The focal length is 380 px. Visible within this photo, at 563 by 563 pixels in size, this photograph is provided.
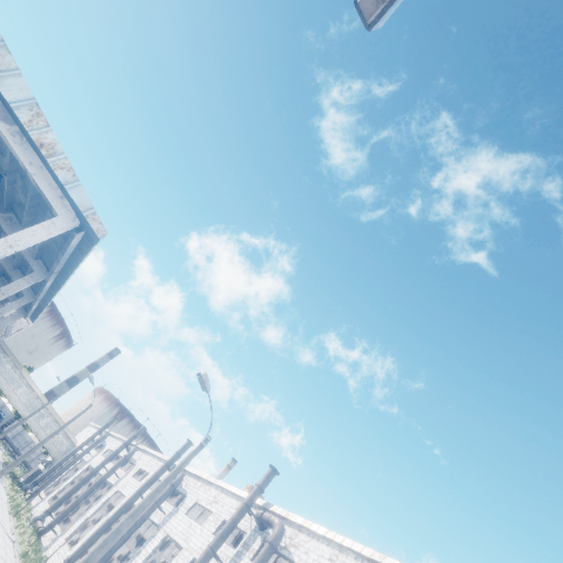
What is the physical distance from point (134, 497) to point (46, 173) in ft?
101

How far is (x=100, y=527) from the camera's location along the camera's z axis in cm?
3087

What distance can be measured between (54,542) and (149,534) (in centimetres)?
2882

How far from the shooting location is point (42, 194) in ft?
32.9

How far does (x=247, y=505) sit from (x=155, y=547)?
861 centimetres

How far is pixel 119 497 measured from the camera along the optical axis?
127 feet

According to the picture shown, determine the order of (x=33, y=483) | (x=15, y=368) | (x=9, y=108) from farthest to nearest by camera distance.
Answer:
1. (x=15, y=368)
2. (x=33, y=483)
3. (x=9, y=108)

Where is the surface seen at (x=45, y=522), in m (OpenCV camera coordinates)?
(-24.04, 24.32, 40.79)

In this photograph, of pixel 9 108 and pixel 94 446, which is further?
pixel 94 446

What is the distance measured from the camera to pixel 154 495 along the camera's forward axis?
1474 cm

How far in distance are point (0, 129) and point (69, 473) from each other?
55.0 meters

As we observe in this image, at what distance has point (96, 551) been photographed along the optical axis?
13409mm

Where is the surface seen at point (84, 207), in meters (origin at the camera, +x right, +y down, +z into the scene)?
(-5.26, -2.03, 10.09)

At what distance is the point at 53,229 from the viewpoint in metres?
9.93

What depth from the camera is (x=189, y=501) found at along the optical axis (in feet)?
96.8

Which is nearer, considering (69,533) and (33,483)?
(69,533)

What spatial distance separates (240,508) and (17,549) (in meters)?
17.2

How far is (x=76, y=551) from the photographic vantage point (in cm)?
2968

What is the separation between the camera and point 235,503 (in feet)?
86.1

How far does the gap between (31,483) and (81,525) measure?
26.1m

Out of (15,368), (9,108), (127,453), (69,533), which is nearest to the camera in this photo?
(9,108)

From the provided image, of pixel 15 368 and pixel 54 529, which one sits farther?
pixel 15 368

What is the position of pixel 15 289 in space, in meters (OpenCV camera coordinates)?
(-10.41, 0.23, 15.12)
